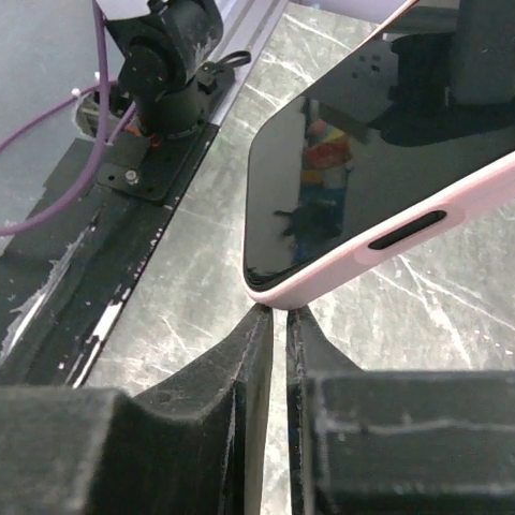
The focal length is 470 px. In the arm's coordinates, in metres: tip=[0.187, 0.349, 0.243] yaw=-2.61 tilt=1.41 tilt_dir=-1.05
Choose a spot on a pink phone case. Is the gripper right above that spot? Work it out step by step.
Pink phone case: pixel (501, 180)
Spot straight below the gripper: (281, 313)
Offset right in the image ~ 0.041 m
Offset up in the image ~ 0.000 m
Image right, in the arm's axes = (cos(yaw), sin(yaw)) = (cos(-2.61), sin(-2.61)) = (-0.862, -0.507)
Image up, in the arm's axes = (-sin(yaw), cos(yaw)) = (0.507, -0.862)
Move = offset right * image right + offset up * image up = 0.041 * (-0.862, -0.507) + 0.000 * (0.507, -0.862) = (-0.035, -0.021) m
Target = tip + move = (0.187, 0.349) + (-0.035, -0.021) = (0.152, 0.328) m
Length of the move = sqrt((-0.035)**2 + (-0.021)**2) = 0.041 m
Lined up (within 0.02 m)? 0.041 >= 0.02, so no
